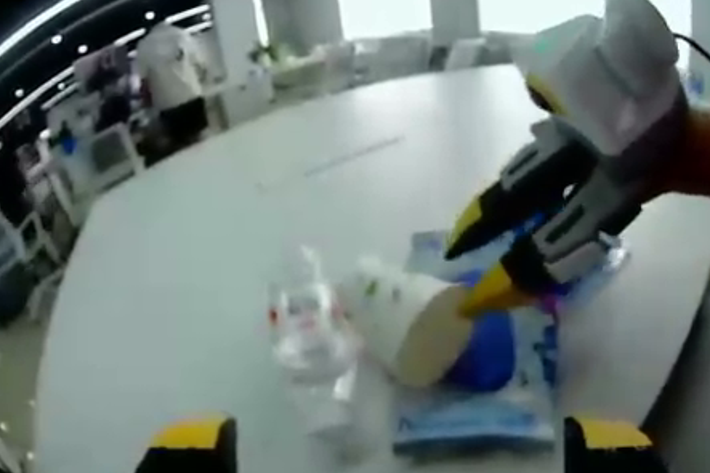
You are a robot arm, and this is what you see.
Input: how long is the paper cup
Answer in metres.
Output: Approx. 0.082 m
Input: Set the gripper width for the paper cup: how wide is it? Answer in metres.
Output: Approx. 0.058 m
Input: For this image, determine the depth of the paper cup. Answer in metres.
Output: Approx. 0.189 m
